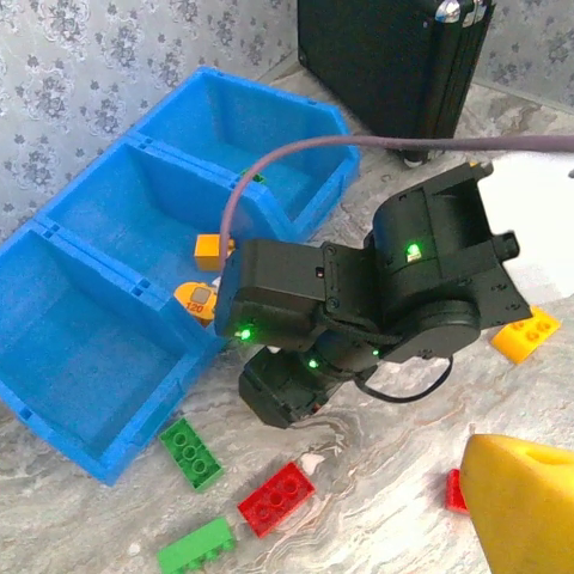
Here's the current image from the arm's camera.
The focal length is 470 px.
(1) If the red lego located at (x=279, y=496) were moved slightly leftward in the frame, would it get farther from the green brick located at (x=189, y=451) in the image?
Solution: no
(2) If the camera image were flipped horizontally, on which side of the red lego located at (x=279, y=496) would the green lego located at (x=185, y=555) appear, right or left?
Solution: right
